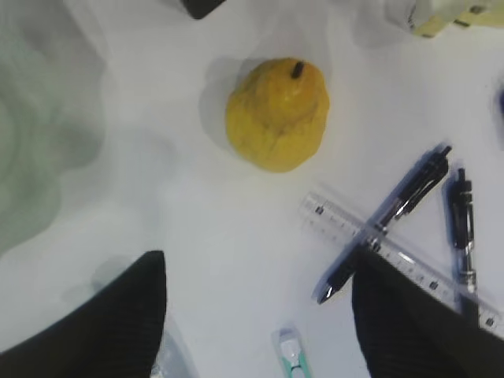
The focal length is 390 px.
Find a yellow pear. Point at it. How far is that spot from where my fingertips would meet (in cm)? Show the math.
Where the fingertips would meet: at (259, 278), depth ≈ 12.0 cm
Yellow pear: at (277, 110), depth ≈ 21.2 cm
Forward = object depth - fingertip depth = 21.2 - 12.0 = 9.2 cm
Right of the fingertips ≈ 1.1 cm
Down from the fingertips ≈ -6.8 cm
Distance = √(forward² + right² + down²) = √(9.2² + 1.1² + (-6.8)²) = 11.5 cm
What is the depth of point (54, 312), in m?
0.297
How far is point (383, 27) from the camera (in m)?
0.280
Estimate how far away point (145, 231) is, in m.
0.293
